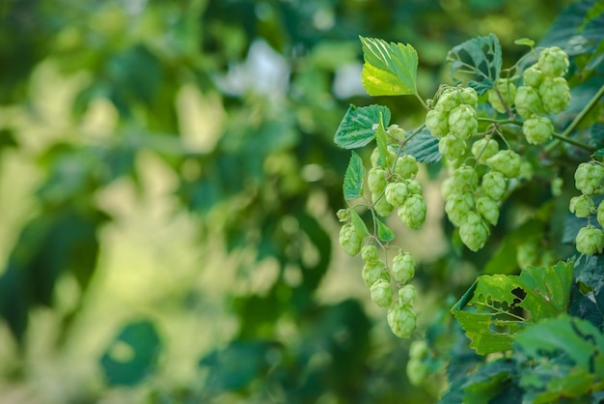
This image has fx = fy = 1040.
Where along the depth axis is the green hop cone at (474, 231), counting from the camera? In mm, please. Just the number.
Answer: 741
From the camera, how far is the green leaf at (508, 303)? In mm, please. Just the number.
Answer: 765
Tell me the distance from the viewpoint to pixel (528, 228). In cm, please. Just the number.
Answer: 95
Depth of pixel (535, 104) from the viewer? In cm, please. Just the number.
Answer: 75
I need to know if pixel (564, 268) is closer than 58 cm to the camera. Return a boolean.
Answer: false
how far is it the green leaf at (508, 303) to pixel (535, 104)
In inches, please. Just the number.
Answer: 6
